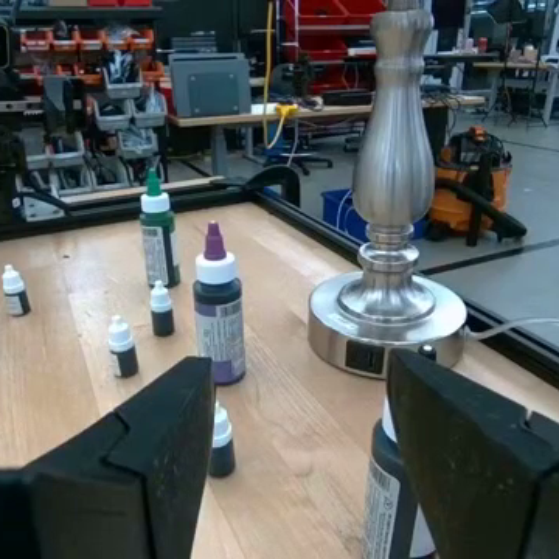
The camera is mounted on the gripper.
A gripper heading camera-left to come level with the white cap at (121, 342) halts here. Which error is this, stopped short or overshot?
stopped short

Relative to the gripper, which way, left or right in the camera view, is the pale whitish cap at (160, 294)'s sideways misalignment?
left

